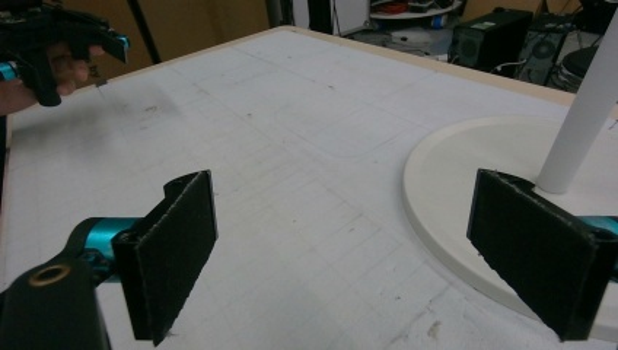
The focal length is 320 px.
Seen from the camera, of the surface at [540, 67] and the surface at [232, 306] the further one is the surface at [540, 67].
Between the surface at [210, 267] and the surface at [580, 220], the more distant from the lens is the surface at [210, 267].
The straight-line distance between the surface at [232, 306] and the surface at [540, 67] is 180.5 cm.
